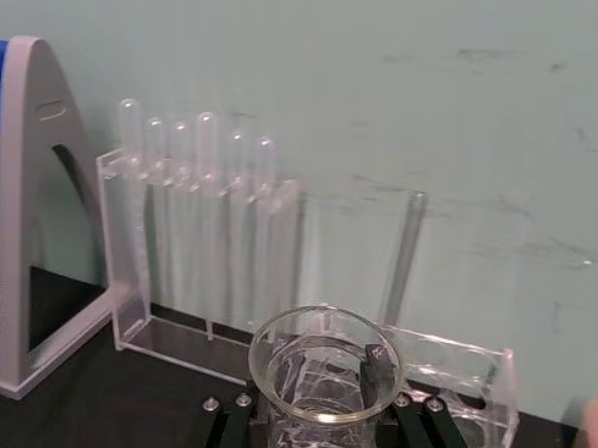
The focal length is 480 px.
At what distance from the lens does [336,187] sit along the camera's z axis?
15.28 inches

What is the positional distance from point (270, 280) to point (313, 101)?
170mm

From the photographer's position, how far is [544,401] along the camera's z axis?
40.2 cm

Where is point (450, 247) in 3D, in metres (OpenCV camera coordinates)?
(0.118, 0.018, 0.376)

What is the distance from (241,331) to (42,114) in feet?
0.866

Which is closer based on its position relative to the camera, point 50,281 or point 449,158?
point 449,158

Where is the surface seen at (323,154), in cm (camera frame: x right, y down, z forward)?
(1.9, -5.5, 38.1)

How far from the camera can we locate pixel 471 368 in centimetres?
40.8

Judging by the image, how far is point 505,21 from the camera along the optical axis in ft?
0.988

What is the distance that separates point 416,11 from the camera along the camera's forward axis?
316mm

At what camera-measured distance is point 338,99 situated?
0.358 metres

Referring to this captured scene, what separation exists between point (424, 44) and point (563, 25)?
83mm

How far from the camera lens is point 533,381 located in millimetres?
399

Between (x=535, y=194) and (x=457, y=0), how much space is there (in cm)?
14.3

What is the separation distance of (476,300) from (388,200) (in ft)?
0.354

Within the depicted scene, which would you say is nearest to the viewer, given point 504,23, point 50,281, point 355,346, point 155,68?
point 355,346

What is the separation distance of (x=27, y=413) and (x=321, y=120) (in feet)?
1.053

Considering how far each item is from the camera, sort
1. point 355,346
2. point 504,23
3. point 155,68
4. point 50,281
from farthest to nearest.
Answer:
point 50,281, point 155,68, point 504,23, point 355,346

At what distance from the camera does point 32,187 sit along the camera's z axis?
0.355m

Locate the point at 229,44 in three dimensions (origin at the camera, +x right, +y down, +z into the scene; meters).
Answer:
(-0.054, -0.140, 0.370)

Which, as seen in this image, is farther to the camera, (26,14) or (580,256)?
(26,14)

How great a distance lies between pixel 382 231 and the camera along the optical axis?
390 mm

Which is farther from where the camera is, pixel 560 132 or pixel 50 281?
pixel 50 281
